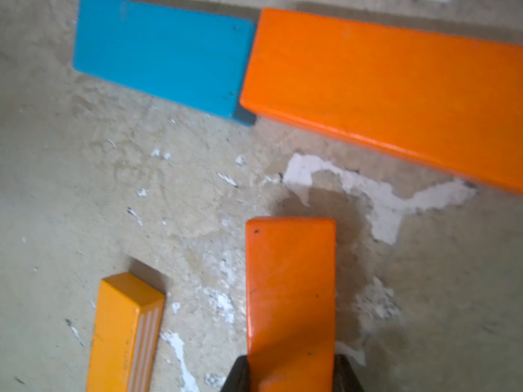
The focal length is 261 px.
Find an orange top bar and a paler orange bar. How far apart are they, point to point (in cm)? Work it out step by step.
Orange top bar: at (430, 99), depth ~ 6.7 cm
Paler orange bar: at (125, 360), depth ~ 12.1 cm
Gap across the image ~ 14.3 cm
Depth gap = 12.1 - 6.7 = 5.4 cm
Distance = sqrt(gap across the image**2 + depth gap**2) = sqrt(14.3**2 + 5.4**2) = 15.3 cm
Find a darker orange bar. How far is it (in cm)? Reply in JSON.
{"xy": [290, 287], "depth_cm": 8.3}
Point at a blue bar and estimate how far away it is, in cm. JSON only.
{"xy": [164, 55], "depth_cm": 9.6}
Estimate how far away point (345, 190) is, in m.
0.091
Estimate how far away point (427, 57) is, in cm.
6.6
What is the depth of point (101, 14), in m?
0.106
